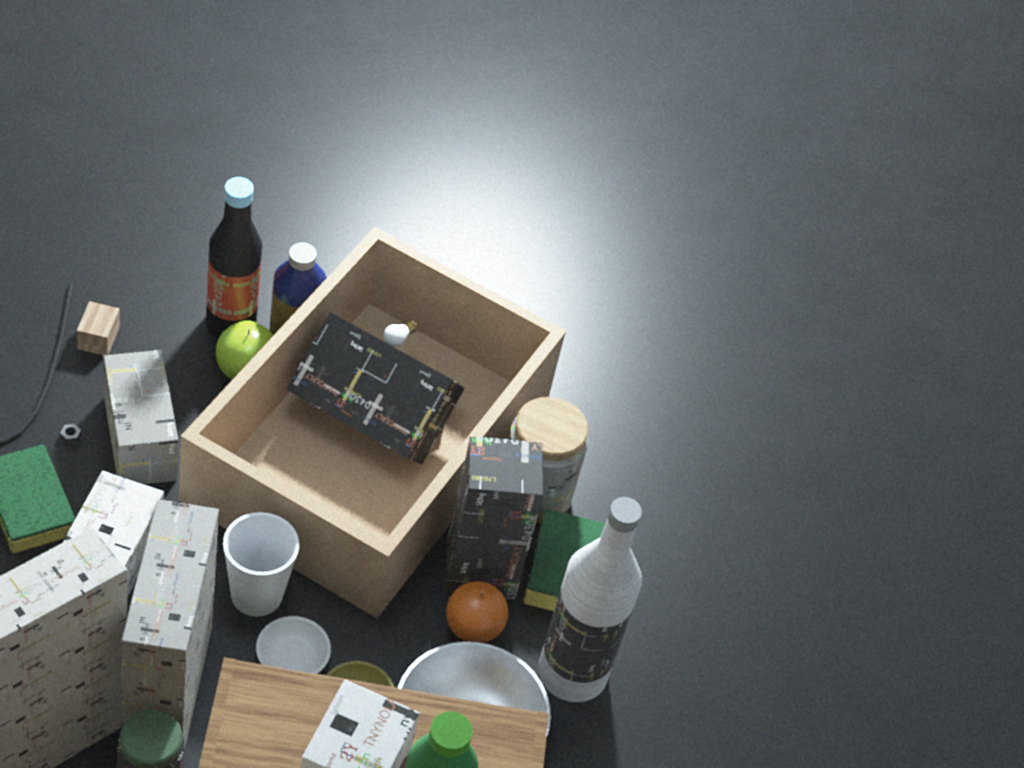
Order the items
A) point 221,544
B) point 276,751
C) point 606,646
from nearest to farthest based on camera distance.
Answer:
point 276,751 → point 606,646 → point 221,544

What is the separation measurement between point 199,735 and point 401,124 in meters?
0.932

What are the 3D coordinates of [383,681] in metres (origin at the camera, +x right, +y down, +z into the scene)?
(-0.134, 0.311, 2.120)

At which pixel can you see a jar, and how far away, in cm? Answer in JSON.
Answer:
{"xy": [151, 741], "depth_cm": 191.9}

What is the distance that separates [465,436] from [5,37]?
85.1cm

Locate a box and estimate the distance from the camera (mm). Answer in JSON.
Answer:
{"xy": [140, 417], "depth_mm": 2207}

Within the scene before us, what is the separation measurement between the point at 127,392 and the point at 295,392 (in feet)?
0.611

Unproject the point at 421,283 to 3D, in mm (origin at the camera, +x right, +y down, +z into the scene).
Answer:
(-106, -118, 2375)

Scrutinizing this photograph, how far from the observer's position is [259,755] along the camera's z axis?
62.63 inches

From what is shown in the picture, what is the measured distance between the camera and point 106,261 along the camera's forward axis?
243.8 cm

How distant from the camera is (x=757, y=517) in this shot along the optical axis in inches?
92.15

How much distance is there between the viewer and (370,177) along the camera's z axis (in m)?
2.589

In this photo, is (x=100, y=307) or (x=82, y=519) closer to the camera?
(x=82, y=519)

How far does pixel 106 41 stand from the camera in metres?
2.674

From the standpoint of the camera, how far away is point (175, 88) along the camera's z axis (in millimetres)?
2638

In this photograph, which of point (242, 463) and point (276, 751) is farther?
point (242, 463)

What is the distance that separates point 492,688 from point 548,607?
12.5cm

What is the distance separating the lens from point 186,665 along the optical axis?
190.1cm

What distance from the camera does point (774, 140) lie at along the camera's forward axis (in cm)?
274.3
